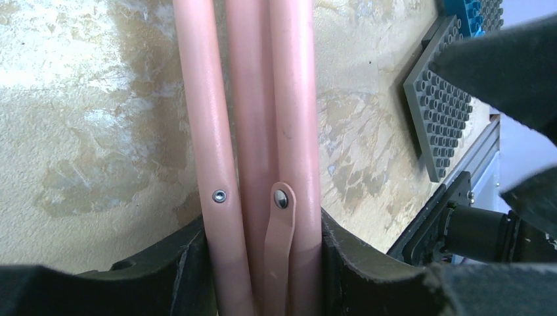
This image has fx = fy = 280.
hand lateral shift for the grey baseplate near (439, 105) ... right: 167 mm
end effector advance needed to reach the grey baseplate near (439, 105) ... 149 mm
